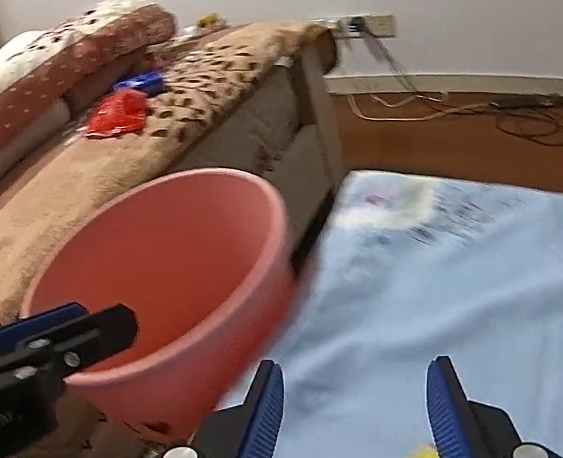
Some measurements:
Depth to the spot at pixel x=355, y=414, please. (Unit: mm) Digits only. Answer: 226
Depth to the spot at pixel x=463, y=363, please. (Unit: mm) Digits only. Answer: 230
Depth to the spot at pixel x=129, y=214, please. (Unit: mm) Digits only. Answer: 422
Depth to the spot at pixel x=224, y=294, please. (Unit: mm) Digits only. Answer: 469
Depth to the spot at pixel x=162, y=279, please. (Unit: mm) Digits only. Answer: 448
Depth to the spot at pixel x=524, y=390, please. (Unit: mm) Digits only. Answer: 206
